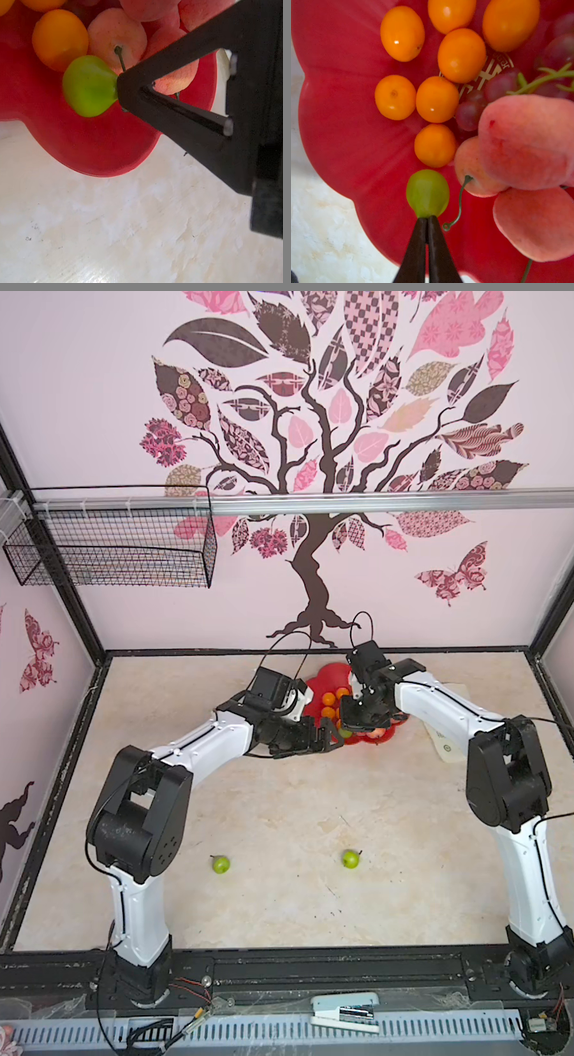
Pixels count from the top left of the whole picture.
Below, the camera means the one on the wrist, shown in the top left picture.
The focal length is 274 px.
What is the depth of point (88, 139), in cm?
15.3
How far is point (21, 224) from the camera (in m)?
0.169
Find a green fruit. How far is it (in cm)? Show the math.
Position in the image: (88, 85)
Edge pixels: (69, 65), (109, 107)
Span in pixels = √((109 - 69)² + (107 - 65)²) = 58 px
Real span ≈ 2.8 cm
Distance = focal length × real span / span in pixels = 274 × 2.8 / 58 = 13.2 cm
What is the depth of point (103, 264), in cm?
20.6
